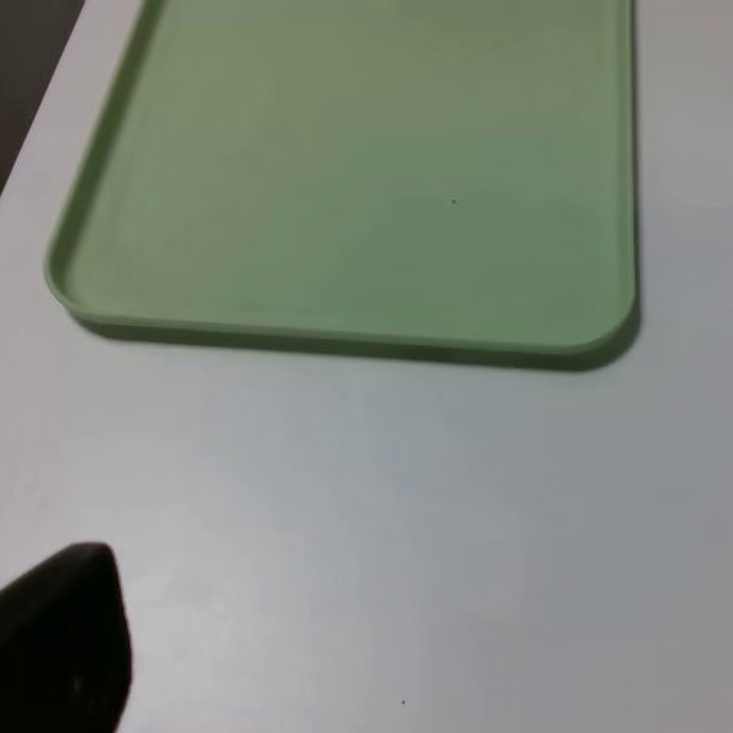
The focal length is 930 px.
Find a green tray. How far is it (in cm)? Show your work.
Location: (376, 176)
Endpoints: (77, 182), (632, 182)
Span in the image = 632 - 77 = 555 px
Physical span ≈ 27.5 cm
Depth = focal length × physical span / span in the image = 930 × 27.5 / 555 = 46.1 cm
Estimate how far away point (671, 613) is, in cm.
36.0
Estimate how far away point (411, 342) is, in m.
0.413
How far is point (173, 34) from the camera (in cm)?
52.6
